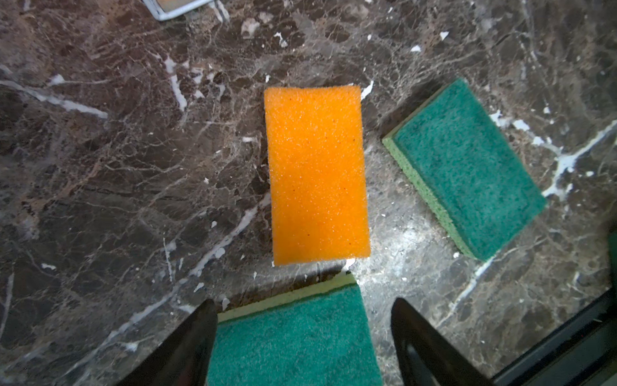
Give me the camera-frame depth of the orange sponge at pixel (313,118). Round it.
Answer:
16 cm.
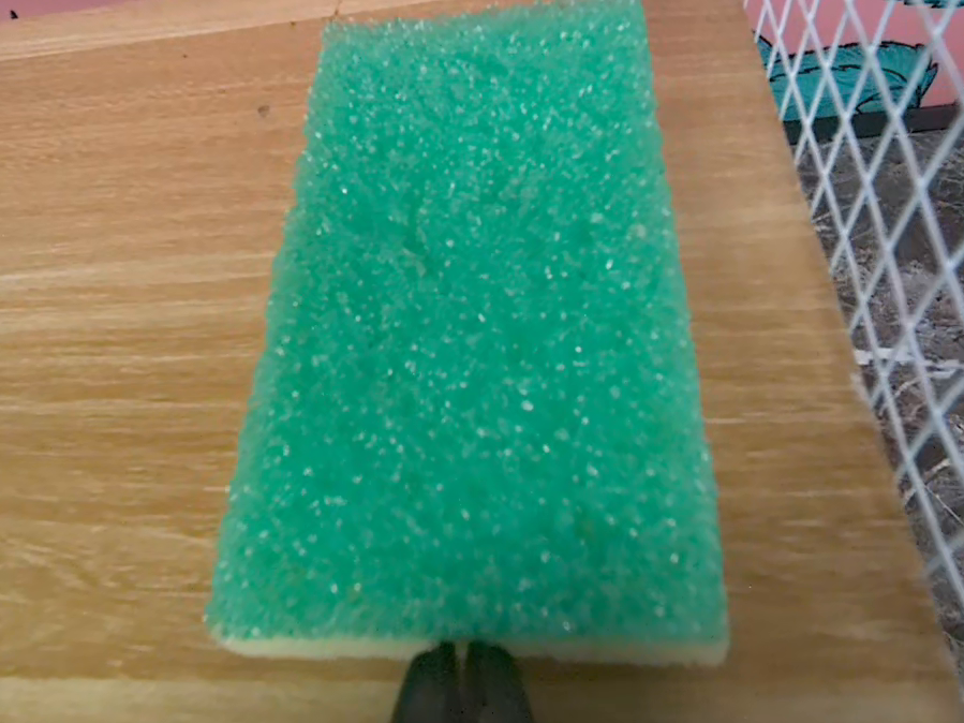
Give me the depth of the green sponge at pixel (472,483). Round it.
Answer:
10 cm.
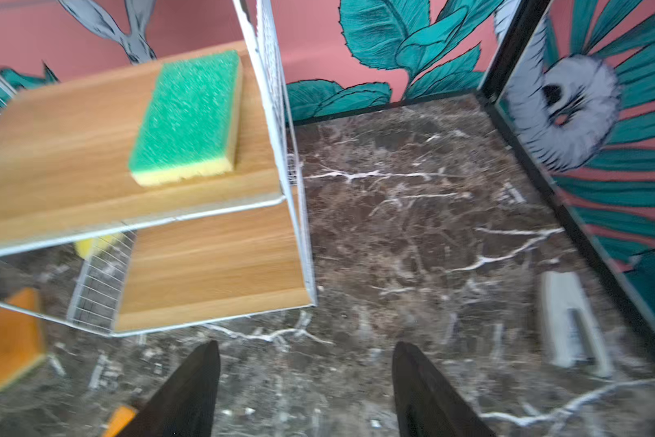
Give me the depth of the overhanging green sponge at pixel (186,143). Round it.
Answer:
19 cm.
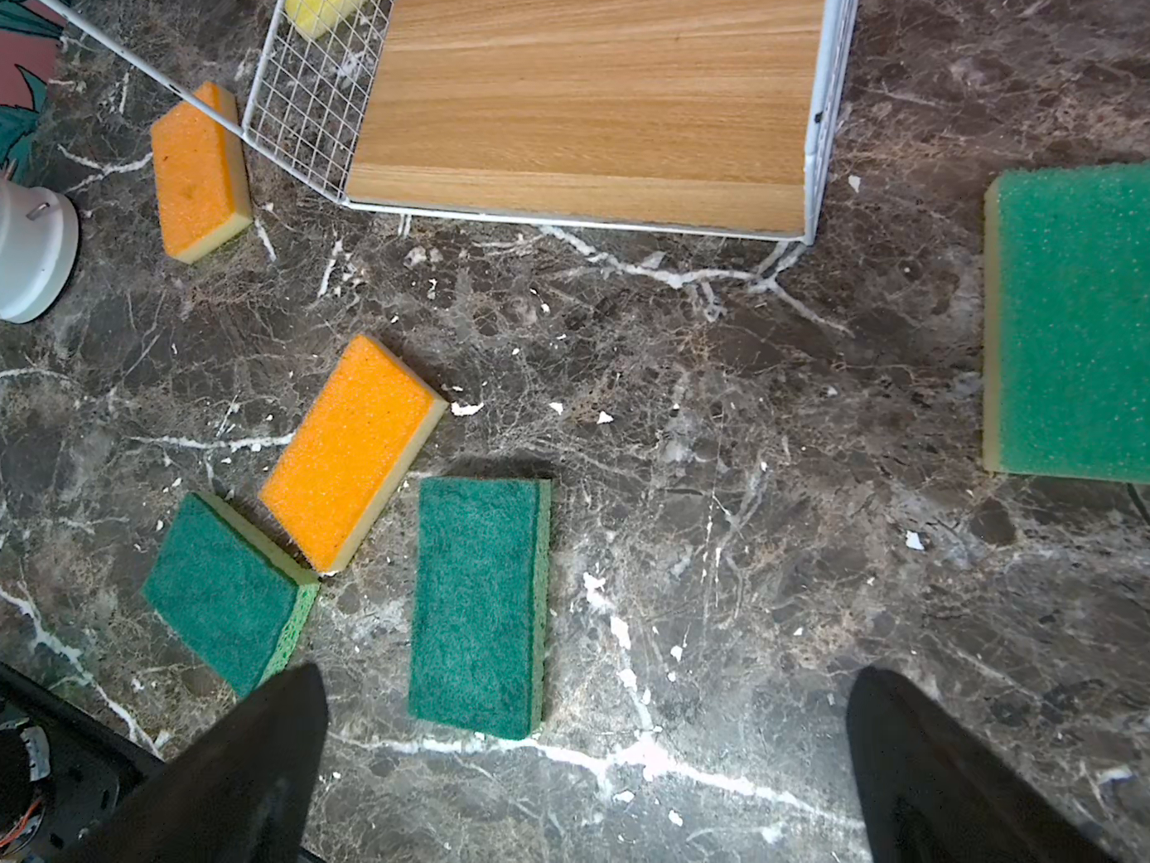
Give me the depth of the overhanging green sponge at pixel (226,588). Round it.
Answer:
34 cm.
